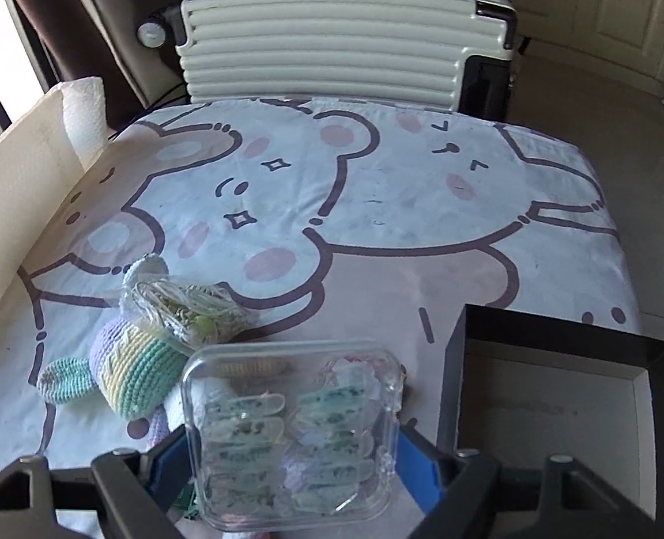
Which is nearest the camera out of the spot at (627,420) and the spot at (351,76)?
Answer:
spot at (627,420)
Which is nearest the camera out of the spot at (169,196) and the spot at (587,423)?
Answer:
spot at (587,423)
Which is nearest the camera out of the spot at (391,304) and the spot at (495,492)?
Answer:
spot at (495,492)
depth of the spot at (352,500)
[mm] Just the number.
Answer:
119
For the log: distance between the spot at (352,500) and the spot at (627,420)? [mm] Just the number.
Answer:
315
